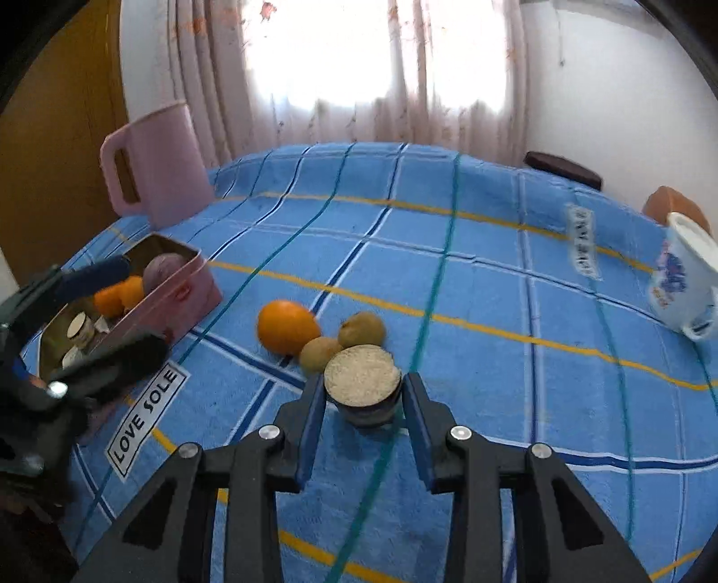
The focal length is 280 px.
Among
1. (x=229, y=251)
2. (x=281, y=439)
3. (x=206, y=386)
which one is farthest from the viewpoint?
(x=229, y=251)

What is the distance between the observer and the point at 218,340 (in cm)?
18.0

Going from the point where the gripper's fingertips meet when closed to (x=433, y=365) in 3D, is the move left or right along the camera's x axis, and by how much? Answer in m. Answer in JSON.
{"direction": "right", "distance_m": 0.040}

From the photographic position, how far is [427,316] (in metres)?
0.18

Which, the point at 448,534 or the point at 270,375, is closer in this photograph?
the point at 448,534

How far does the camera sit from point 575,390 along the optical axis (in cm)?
12.5

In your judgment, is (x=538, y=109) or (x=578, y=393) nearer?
(x=578, y=393)

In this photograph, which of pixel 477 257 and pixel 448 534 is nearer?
pixel 448 534

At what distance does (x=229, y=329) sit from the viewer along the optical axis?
0.616ft

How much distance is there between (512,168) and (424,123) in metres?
1.23

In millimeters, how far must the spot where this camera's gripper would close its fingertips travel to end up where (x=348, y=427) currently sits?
26

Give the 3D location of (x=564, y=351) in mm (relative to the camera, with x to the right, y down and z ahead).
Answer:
(136, 29, 147)

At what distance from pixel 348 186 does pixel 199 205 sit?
0.28 m

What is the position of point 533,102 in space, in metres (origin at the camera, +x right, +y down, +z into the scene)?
(1.378, -1.666, 1.411)

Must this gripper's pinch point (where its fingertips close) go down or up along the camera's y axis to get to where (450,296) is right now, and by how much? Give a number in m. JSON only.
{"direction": "up", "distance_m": 0.045}

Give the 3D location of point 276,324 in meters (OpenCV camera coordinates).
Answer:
(-0.050, 0.009, 0.156)

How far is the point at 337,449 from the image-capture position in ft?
0.41

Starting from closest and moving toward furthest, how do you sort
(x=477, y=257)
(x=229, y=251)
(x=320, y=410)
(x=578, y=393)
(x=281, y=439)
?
1. (x=281, y=439)
2. (x=320, y=410)
3. (x=578, y=393)
4. (x=477, y=257)
5. (x=229, y=251)

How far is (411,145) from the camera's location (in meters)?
0.32

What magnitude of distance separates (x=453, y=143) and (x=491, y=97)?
57.1 centimetres

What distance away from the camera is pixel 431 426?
0.265 feet

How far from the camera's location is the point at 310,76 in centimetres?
81.8

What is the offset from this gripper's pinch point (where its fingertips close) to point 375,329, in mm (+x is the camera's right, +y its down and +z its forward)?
(7, -25, 28)

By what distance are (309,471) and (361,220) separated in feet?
0.85

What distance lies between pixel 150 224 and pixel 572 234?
25.10 inches

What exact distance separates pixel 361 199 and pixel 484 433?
11.42 inches

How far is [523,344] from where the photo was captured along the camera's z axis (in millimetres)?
157
